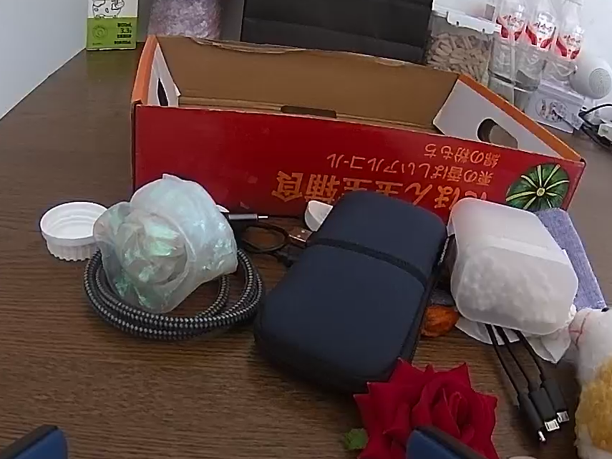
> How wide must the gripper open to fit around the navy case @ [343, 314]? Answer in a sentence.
The real width of the navy case @ [343, 314] is roughly 0.066 m.
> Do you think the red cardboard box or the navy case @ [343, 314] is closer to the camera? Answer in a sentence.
Comparing the red cardboard box and the navy case @ [343, 314], the smaller distance from the camera belongs to the navy case.
